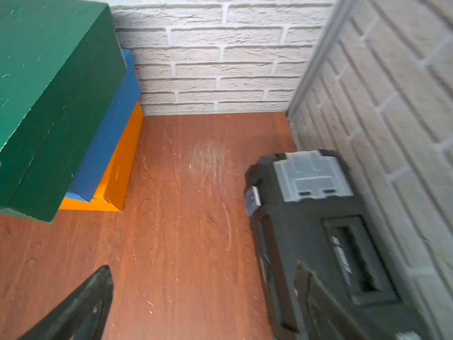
1. left or right for the bottom orange box near [109, 196]
left
2. how much the gripper must go left-right, up-down and front-back for touching the dark green shoebox (cm)?
22.6 centimeters to the left, then 7.7 centimeters up, then 20.5 centimeters forward
3. Camera view: the blue box near [87, 177] left or right of the gripper?
left
4. Distance from the jaw tips to the blue box near [87, 177] along the approach axis (cm)?
26.9 centimeters
5. Along the direction of approach, how far does the bottom orange box near [109, 196] lie ahead of the tips (cm)?
31.5 centimeters
